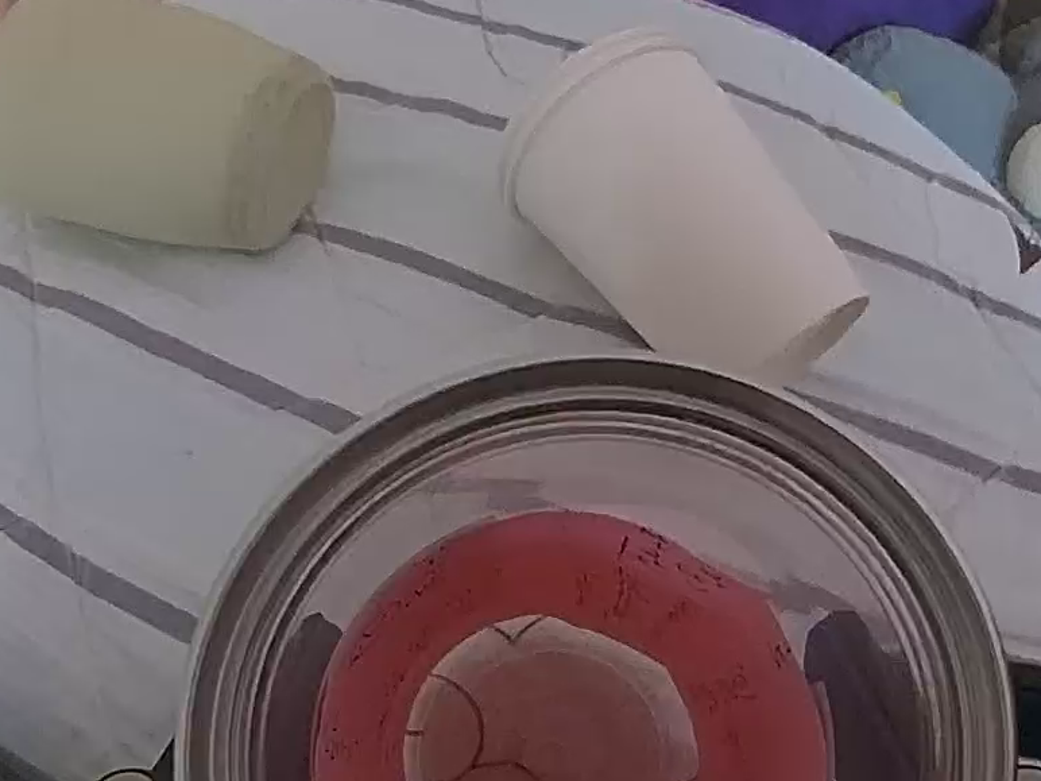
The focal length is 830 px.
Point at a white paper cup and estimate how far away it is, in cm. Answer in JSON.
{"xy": [630, 162], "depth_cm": 20.4}
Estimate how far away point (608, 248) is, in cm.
21.2
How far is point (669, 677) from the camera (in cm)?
8.6
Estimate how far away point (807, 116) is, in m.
0.31
